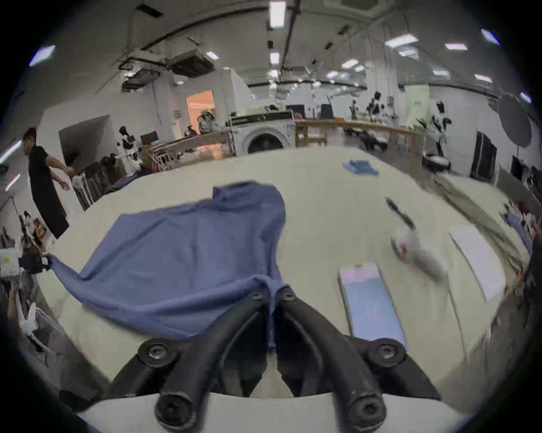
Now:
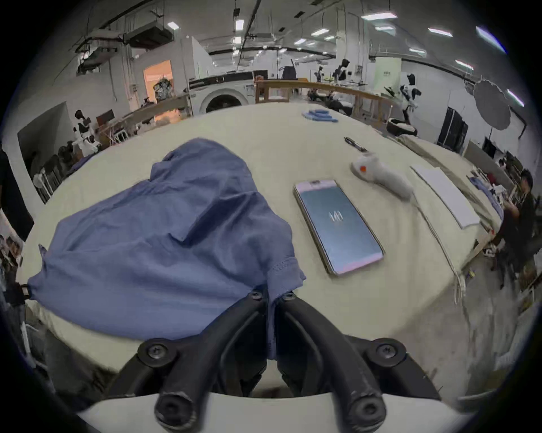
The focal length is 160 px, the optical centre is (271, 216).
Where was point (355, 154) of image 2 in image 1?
[396, 222]
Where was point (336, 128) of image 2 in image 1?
[377, 183]
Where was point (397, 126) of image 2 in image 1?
[432, 161]
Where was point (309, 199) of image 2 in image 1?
[352, 288]
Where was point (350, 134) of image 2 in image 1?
[390, 193]
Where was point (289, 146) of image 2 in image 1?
[334, 213]
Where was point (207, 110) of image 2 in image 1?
[249, 147]
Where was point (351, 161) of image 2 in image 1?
[392, 233]
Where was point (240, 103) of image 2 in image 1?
[281, 143]
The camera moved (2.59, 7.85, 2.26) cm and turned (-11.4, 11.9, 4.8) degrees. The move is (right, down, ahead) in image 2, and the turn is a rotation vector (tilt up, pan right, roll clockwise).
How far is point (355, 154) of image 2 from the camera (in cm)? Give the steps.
Match in image 1: (396, 222)
Lens distortion: too large to triangulate
Depth: about 34.0 cm
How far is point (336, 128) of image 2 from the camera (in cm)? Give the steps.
Match in image 1: (377, 183)
Lens distortion: too large to triangulate
Depth: about 49.7 cm
